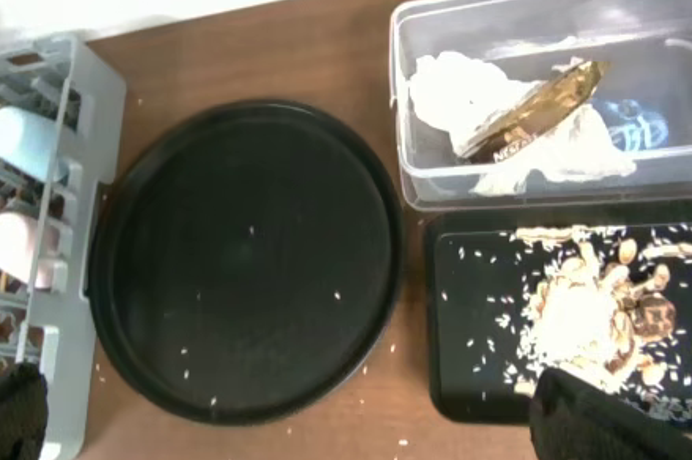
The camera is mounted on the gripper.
- Please report the left/right offset of the shallow black tray at x=473, y=396 from the gripper. I need it in millimetres.
= 165 to the right
- How much higher or lower than the tool line is the shallow black tray at x=473, y=396, as seen by the wrist camera (millimetres)?
= 271 down
- Along the line the hand is pointing, how far ahead of the fingertips does the shallow black tray at x=473, y=396 lie (millimetres)?
= 272
